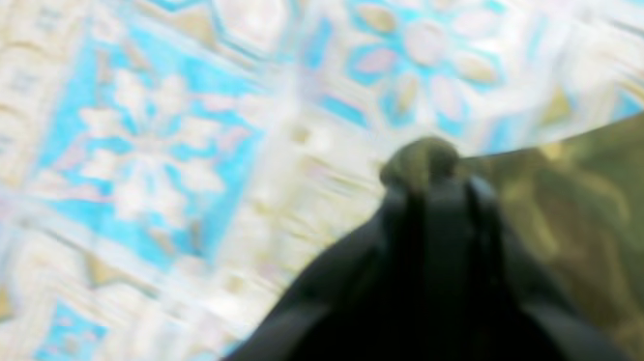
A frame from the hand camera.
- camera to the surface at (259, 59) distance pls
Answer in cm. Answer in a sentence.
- The surface at (259, 59) sits about 23.4 centimeters away.
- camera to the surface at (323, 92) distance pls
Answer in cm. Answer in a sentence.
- The surface at (323, 92) sits about 22.4 centimeters away.
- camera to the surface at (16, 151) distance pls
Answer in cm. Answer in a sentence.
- The surface at (16, 151) sits about 26.8 centimeters away.
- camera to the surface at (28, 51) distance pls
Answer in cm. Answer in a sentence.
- The surface at (28, 51) sits about 27.0 centimeters away.
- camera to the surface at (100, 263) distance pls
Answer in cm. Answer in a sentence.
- The surface at (100, 263) sits about 25.0 centimeters away.
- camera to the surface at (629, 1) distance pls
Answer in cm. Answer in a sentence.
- The surface at (629, 1) sits about 18.4 centimeters away.
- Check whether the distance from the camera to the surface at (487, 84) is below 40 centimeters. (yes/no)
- Yes.
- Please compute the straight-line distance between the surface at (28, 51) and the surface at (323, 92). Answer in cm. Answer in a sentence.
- My estimate is 13.6 centimeters.
